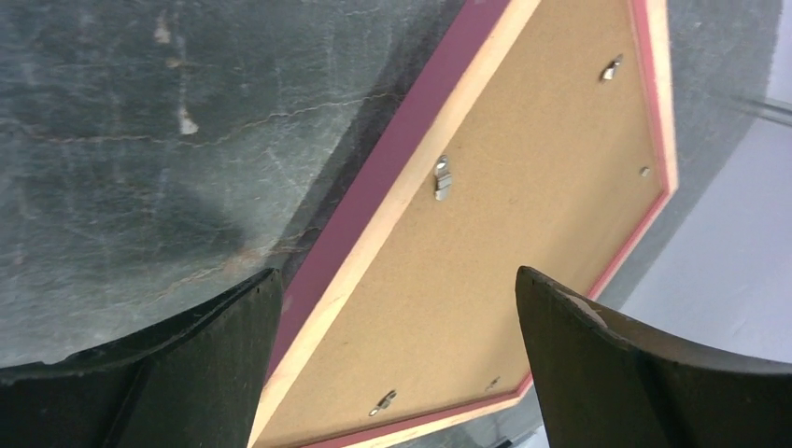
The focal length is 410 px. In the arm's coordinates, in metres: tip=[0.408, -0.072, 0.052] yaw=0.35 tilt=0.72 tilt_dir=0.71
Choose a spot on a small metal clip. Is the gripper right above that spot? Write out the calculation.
Small metal clip: at (441, 167)
Going straight down, the gripper lands at: (362, 246)
Offset right in the image: about 0.049 m
Offset up in the image: about 0.016 m
Image right, in the arm's axes = (cos(yaw), sin(yaw)) = (cos(0.35), sin(0.35)) = (0.939, 0.343)
Image up, in the arm's axes = (-sin(yaw), cos(yaw)) = (-0.343, 0.939)
Move = offset right * image right + offset up * image up = 0.049 * (0.939, 0.343) + 0.016 * (-0.343, 0.939) = (0.041, 0.032) m
Goal = tip + move = (0.408, -0.072) + (0.041, 0.032) = (0.449, -0.040) m
Length of the move = sqrt(0.041^2 + 0.032^2) = 0.052 m
Lined up (within 0.02 m)? 0.052 >= 0.02, so no
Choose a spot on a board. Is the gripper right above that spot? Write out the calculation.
Board: at (551, 135)
Going straight down, the gripper lands at: (362, 246)
Offset right in the image: about 0.142 m
Offset up in the image: about 0.004 m
Image right, in the arm's axes = (cos(yaw), sin(yaw)) = (cos(0.35), sin(0.35)) = (0.939, 0.343)
Image up, in the arm's axes = (-sin(yaw), cos(yaw)) = (-0.343, 0.939)
Move = offset right * image right + offset up * image up = 0.142 * (0.939, 0.343) + 0.004 * (-0.343, 0.939) = (0.132, 0.052) m
Goal = tip + move = (0.408, -0.072) + (0.132, 0.052) = (0.540, -0.020) m
Length of the move = sqrt(0.132^2 + 0.052^2) = 0.142 m
Lined up (within 0.02 m)? 0.142 >= 0.02, so no
